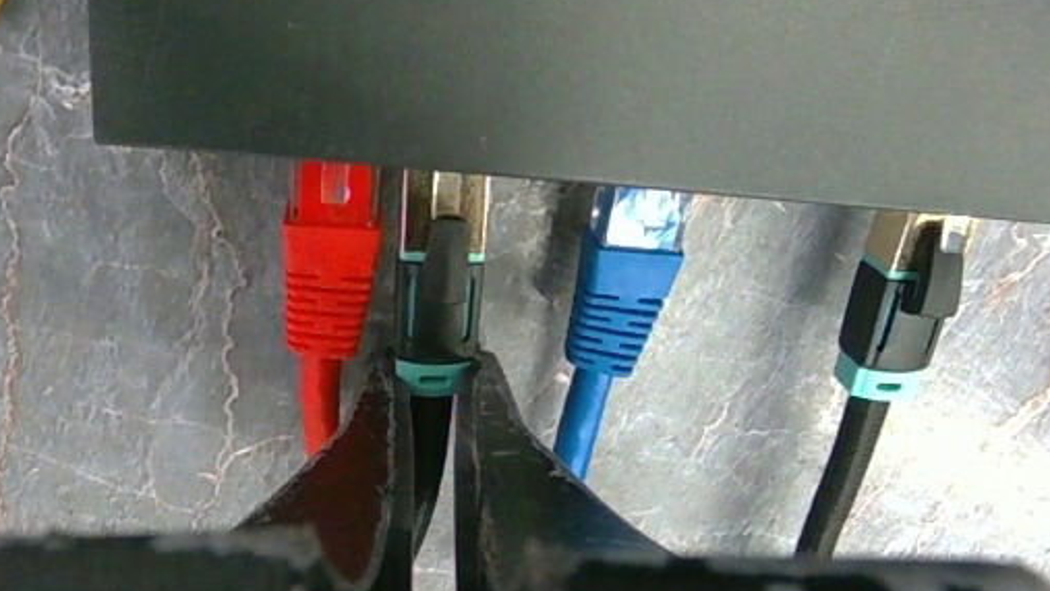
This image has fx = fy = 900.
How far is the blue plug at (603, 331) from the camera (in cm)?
13.5
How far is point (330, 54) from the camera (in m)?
0.102
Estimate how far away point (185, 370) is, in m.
0.149
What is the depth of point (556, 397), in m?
0.157
